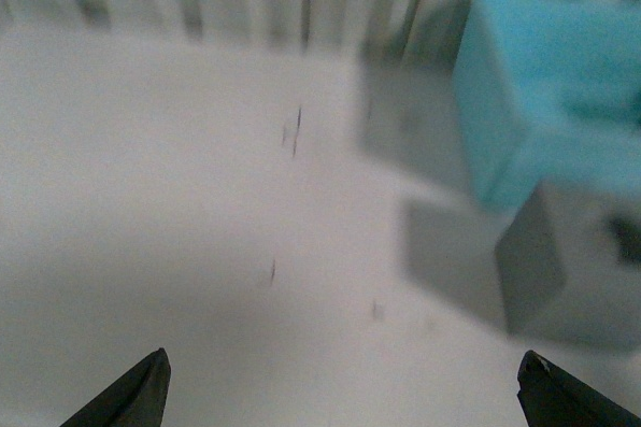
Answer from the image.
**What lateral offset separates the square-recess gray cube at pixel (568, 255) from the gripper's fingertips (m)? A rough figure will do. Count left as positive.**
-0.16

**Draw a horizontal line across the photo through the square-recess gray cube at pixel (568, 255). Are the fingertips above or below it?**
below

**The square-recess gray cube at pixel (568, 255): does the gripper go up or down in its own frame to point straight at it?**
down

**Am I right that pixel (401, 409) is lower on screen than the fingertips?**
yes

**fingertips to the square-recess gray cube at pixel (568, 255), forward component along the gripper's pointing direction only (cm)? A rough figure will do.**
16

